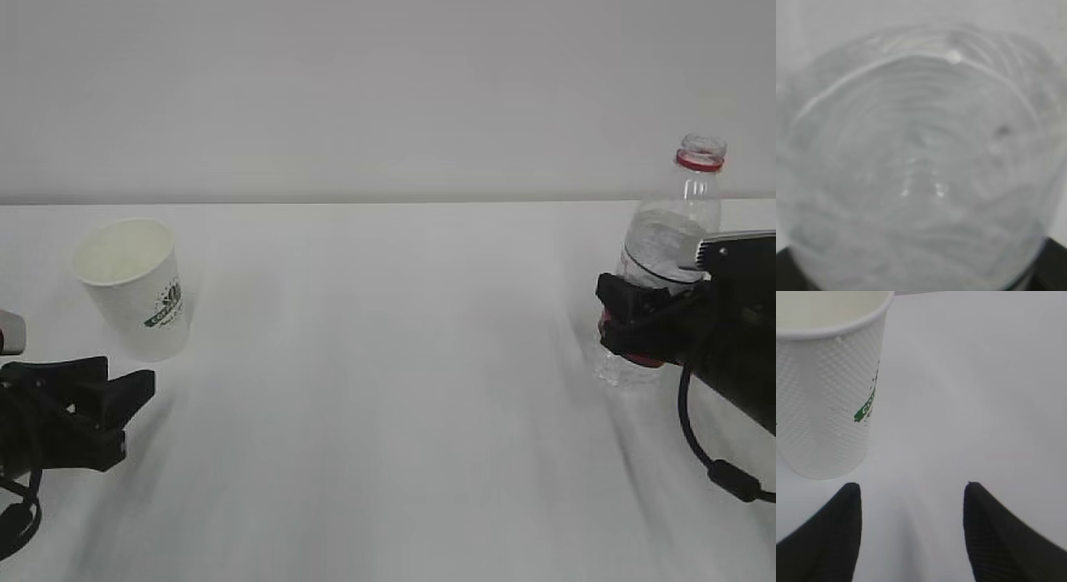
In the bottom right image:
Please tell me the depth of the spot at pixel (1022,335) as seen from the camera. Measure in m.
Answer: 0.359m
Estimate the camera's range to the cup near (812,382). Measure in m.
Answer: 0.123m
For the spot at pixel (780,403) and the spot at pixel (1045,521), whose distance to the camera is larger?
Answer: the spot at pixel (1045,521)
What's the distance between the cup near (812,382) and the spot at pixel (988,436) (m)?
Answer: 0.158m
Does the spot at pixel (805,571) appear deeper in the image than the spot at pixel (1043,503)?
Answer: no
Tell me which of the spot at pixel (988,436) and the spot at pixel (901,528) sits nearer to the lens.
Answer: the spot at pixel (901,528)
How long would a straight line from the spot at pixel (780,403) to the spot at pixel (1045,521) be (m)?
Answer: 0.171m
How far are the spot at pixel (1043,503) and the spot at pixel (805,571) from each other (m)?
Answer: 0.178m
